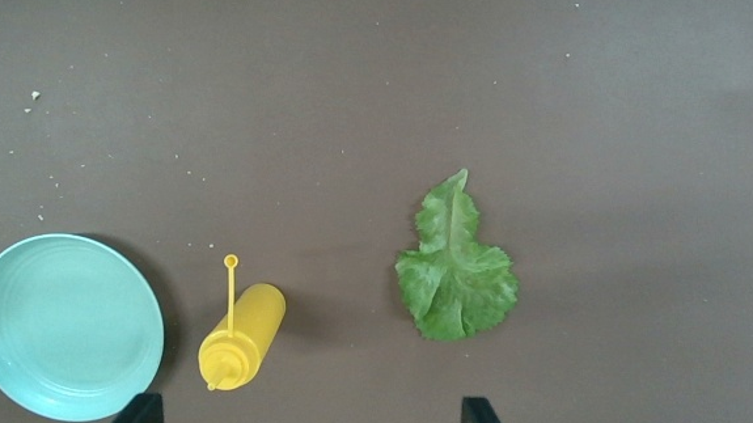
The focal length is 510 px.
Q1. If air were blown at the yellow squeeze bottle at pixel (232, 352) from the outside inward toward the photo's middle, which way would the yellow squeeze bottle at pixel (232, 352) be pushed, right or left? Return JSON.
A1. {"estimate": "right"}

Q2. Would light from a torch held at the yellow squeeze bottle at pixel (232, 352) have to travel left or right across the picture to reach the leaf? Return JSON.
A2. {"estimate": "right"}

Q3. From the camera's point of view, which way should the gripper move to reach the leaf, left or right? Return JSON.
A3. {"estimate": "right"}

